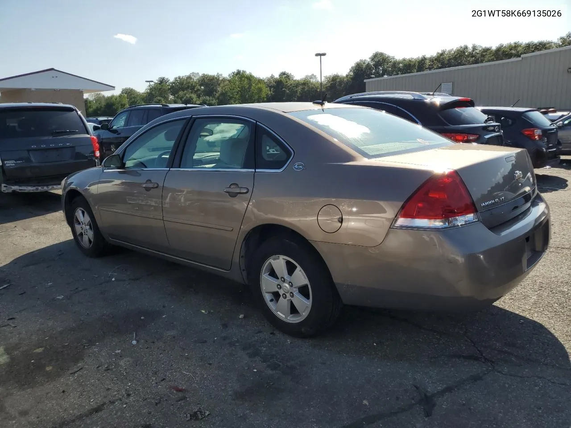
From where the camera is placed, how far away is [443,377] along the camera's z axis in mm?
2803

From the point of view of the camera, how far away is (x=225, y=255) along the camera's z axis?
3711 mm

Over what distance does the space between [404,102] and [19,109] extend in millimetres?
6505

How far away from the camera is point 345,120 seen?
3680 millimetres

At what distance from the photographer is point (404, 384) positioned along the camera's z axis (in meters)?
2.75

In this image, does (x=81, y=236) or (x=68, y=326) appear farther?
(x=81, y=236)

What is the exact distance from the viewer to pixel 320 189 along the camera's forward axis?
301 cm

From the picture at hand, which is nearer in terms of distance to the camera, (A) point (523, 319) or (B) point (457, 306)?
(B) point (457, 306)

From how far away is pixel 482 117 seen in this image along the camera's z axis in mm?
7504

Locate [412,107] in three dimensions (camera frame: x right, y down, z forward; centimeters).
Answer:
(200, -168, 731)

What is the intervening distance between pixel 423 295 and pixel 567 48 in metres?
25.5

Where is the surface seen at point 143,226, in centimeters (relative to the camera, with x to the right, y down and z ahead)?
(-136, 12, 446)

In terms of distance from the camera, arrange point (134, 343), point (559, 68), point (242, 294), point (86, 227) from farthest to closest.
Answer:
1. point (559, 68)
2. point (86, 227)
3. point (242, 294)
4. point (134, 343)

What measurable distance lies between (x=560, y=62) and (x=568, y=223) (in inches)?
845

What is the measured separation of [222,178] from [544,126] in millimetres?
7768

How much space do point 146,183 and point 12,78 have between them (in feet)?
124

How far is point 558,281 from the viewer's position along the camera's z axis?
409cm

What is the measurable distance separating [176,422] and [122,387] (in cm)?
53

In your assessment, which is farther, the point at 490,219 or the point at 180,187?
the point at 180,187

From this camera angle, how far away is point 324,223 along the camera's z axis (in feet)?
9.77

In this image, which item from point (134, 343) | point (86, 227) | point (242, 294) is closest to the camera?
point (134, 343)

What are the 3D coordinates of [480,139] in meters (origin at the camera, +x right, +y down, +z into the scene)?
(2.95, -1.12, 7.03)

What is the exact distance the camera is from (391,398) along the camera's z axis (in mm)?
2627
